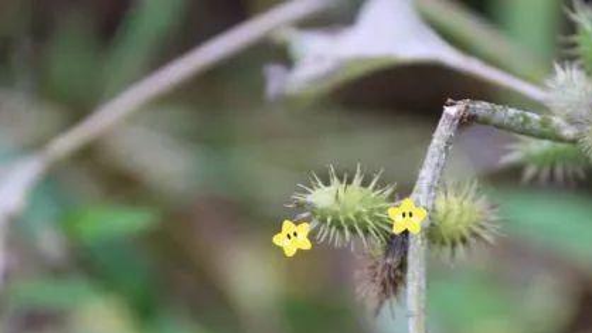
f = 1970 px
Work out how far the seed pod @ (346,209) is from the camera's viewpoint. 15.5 in
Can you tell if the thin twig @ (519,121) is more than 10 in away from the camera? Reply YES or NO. YES
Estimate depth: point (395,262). 15.8 in
